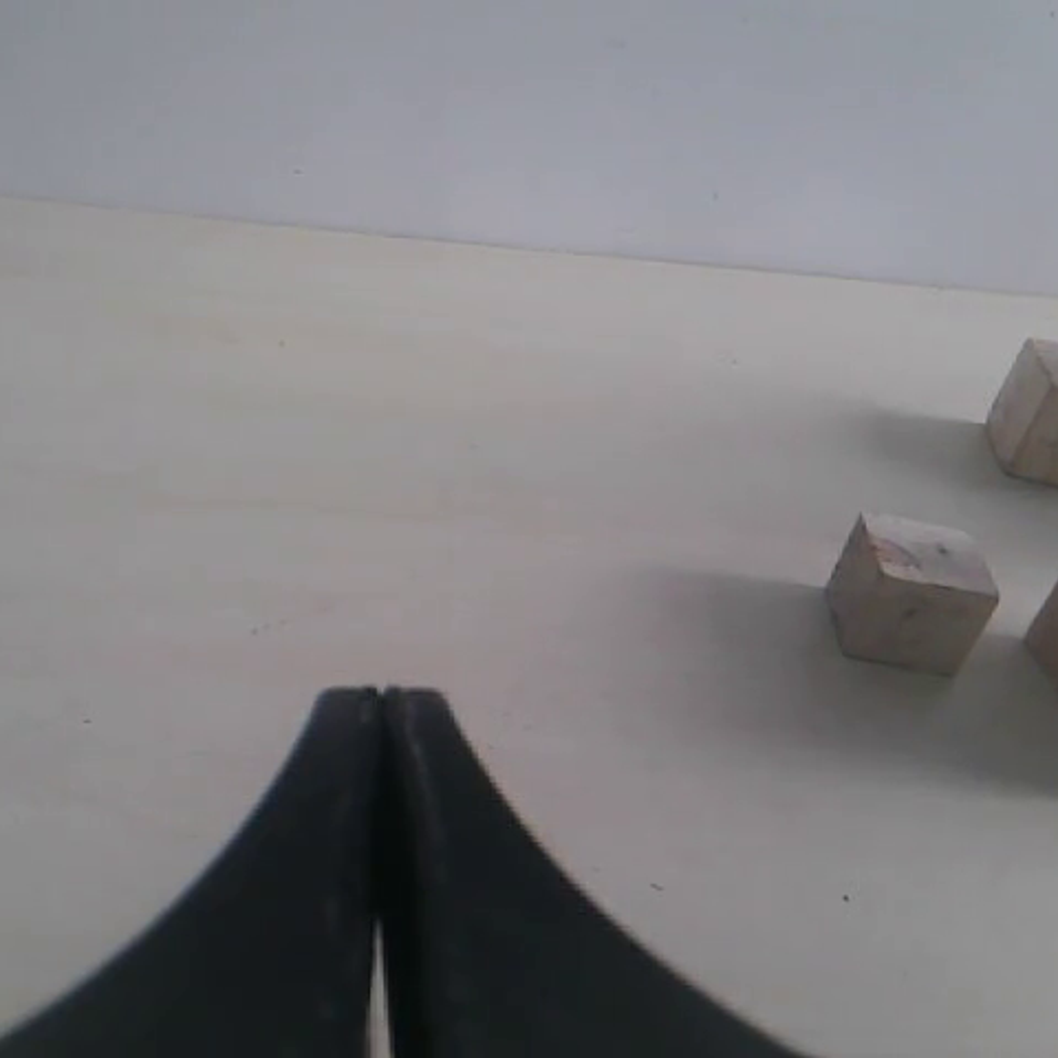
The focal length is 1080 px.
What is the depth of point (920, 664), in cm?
39.4
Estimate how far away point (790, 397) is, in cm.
55.9
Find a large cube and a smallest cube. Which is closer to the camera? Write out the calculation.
Large cube: pixel (1037, 424), depth: about 49.9 cm
Smallest cube: pixel (909, 594), depth: about 38.0 cm
Comparison: 38.0 < 49.9
Closer to the camera: smallest cube
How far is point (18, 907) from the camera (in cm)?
28.9
